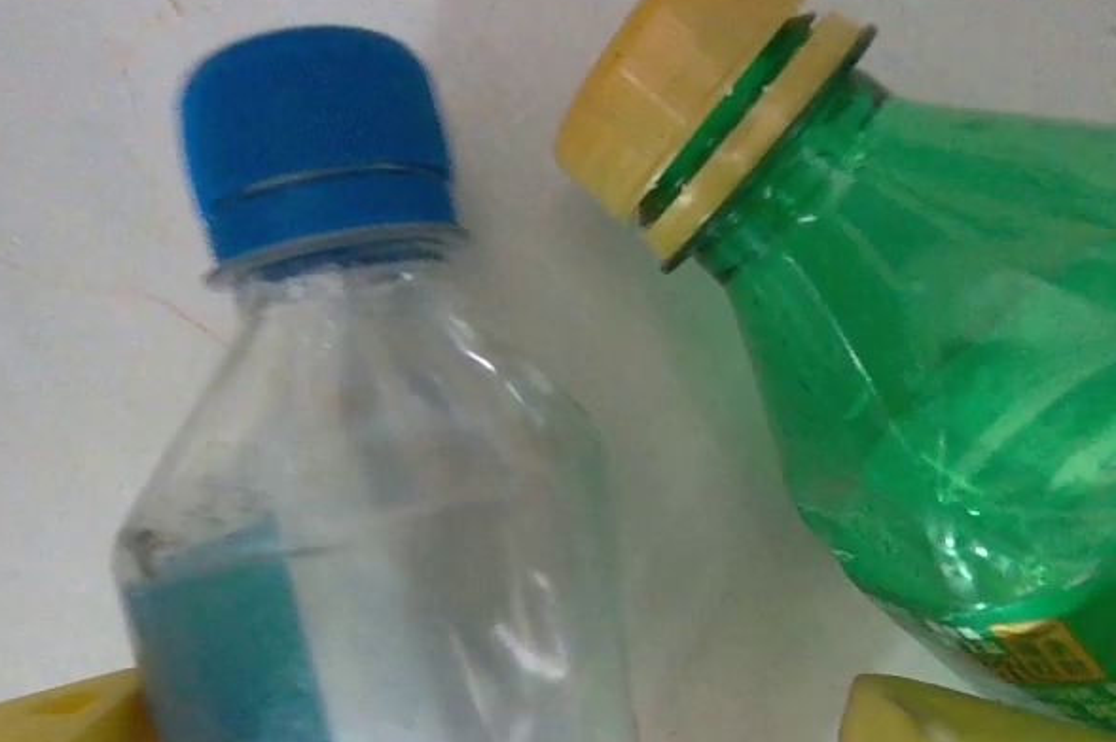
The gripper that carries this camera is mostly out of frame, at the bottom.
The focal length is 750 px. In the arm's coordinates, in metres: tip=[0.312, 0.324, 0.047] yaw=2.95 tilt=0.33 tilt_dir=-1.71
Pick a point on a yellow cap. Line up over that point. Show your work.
Yellow cap: at (671, 91)
Where the gripper would land: (516, 706)
Offset right in the picture ≈ 0.016 m
Offset up in the picture ≈ 0.071 m
Picture right, in the arm's axes = (cos(yaw), sin(yaw)) = (cos(2.95), sin(2.95)) = (-0.982, 0.190)
Picture up, in the arm's axes = (-sin(yaw), cos(yaw)) = (-0.190, -0.982)
Move = offset right · picture right + offset up · picture up = 0.016 · (-0.982, 0.190) + 0.071 · (-0.190, -0.982) = (-0.029, -0.067) m
Goal = tip + move = (0.312, 0.324) + (-0.029, -0.067) = (0.283, 0.257) m
Length of the move = √((-0.029)² + (-0.067)²) = 0.073 m
Already lined up (within 0.02 m)? 0.073 ≥ 0.02, so no
